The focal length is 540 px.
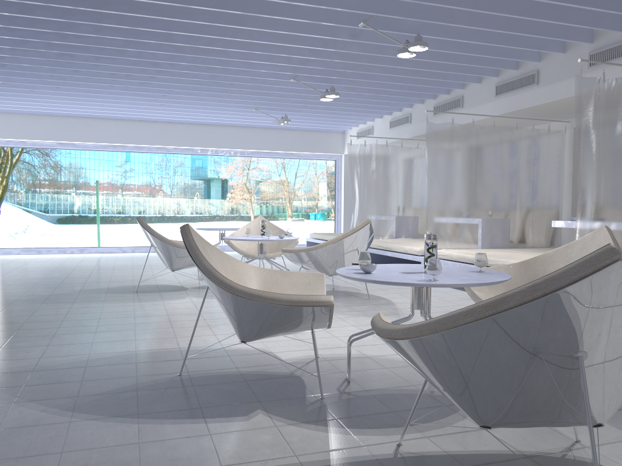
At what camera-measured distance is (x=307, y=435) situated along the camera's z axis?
6.51 feet

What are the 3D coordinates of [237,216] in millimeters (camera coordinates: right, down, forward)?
(-1674, -382, 12319)

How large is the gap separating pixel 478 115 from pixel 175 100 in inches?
181

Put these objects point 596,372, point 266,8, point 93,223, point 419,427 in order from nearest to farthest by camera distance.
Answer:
1. point 596,372
2. point 419,427
3. point 266,8
4. point 93,223

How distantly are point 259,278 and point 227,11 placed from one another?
2.53m

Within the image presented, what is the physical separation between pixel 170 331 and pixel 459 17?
140 inches

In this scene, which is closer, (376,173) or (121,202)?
(376,173)

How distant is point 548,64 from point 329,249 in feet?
10.3

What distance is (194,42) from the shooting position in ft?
17.5

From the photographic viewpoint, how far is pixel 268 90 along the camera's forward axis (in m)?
7.38

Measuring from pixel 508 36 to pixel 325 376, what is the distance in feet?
13.6

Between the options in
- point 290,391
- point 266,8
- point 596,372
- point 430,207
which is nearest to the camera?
point 596,372

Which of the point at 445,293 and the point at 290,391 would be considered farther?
the point at 445,293

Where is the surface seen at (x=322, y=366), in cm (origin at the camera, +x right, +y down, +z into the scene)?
(6, 71, 287)

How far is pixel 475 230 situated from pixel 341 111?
137 inches

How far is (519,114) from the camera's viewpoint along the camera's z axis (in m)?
6.44

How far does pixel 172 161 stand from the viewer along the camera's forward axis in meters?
11.8

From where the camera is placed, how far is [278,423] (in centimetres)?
209

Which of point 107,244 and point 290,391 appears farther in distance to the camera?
point 107,244

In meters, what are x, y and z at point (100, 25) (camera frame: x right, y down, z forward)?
(-1.98, -1.95, 5.06)

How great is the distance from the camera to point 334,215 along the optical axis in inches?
447

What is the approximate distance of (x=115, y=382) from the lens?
257 cm

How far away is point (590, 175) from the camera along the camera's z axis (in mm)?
4079
